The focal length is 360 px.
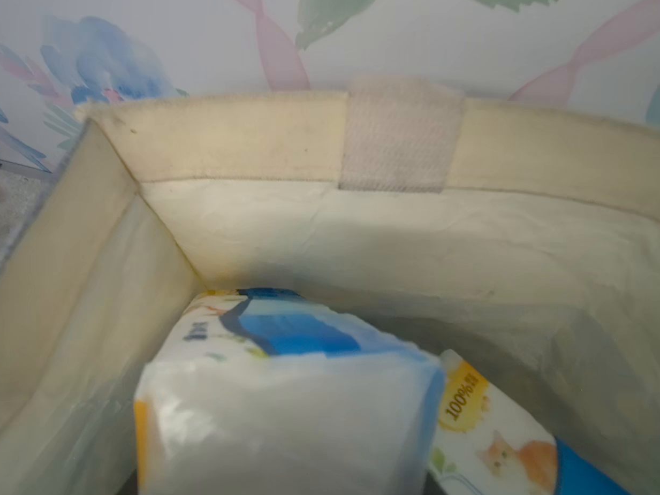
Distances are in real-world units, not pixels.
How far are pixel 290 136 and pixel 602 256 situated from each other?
120mm

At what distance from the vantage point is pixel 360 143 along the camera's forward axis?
123mm

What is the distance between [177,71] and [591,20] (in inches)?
11.86

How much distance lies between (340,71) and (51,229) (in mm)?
236

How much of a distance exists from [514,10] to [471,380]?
0.20 meters

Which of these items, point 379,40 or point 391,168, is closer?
point 391,168

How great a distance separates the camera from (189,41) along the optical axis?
28.9 cm

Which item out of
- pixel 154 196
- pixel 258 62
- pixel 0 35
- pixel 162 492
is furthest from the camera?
pixel 0 35

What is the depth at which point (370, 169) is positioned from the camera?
0.13m

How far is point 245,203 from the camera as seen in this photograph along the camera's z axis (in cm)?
14.0

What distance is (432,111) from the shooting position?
114 mm

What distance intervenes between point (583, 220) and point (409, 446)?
0.10 metres

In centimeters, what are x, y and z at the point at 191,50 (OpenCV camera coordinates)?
(-11.9, -15.6, 29.5)

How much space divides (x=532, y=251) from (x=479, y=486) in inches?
3.59

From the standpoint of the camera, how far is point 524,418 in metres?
0.17

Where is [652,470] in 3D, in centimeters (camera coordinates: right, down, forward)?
(13.4, 8.7, 16.8)

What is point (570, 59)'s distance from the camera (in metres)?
0.24

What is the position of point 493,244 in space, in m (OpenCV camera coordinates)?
(0.063, -0.001, 0.151)

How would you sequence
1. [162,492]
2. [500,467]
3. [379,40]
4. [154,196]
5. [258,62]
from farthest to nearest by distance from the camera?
[258,62] > [379,40] > [500,467] > [154,196] > [162,492]

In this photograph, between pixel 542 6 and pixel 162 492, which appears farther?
pixel 542 6

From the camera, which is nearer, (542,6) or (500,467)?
(500,467)

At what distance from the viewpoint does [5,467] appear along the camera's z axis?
0.316 ft

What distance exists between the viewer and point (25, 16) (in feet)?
0.99
